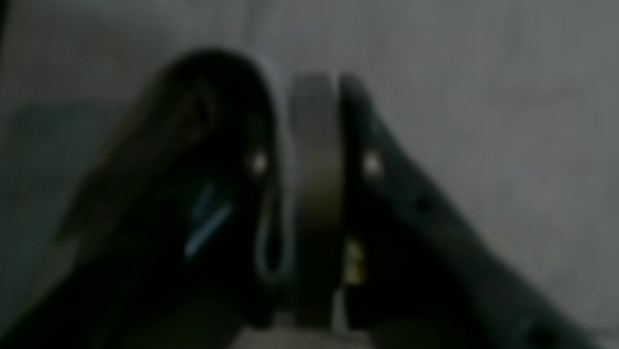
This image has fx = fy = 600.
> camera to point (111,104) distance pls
0.142 m
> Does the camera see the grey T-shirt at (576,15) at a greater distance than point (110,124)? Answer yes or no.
yes
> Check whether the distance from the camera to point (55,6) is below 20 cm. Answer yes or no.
yes
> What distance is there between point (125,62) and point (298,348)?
0.086 m
